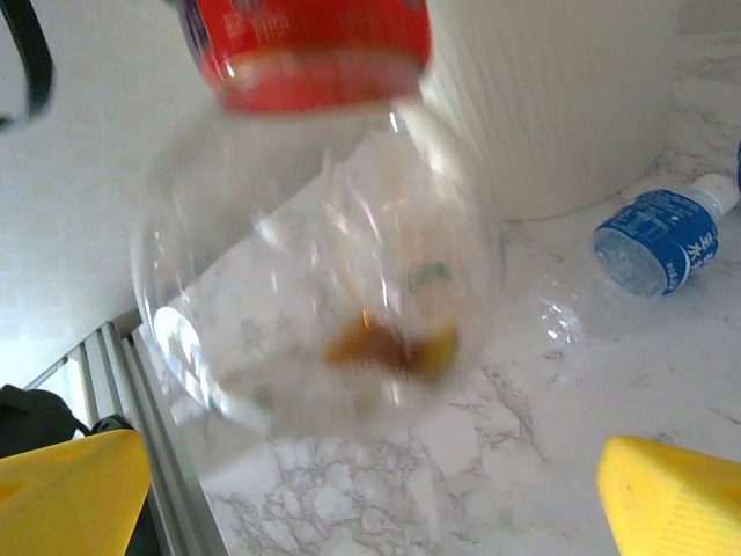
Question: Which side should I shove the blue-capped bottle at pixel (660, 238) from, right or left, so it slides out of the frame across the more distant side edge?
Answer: Right.

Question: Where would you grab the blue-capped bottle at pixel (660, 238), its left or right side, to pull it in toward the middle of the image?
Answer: Left.

